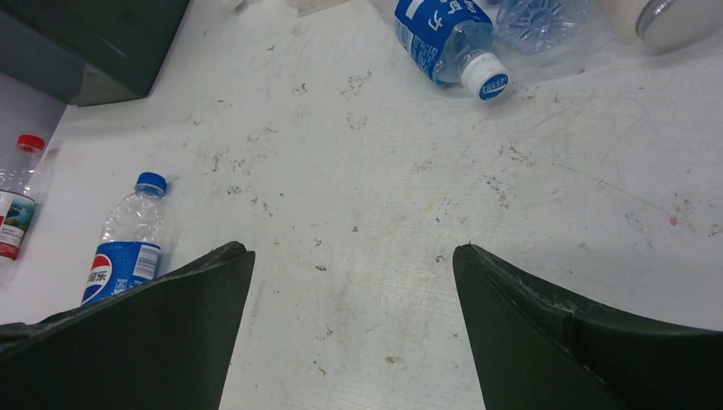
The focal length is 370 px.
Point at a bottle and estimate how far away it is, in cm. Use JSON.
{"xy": [136, 225], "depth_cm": 39.6}
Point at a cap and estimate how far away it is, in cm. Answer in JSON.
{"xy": [485, 79], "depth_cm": 27.0}
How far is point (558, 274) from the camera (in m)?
0.244
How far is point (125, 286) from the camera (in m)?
0.357
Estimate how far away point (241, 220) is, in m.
0.379
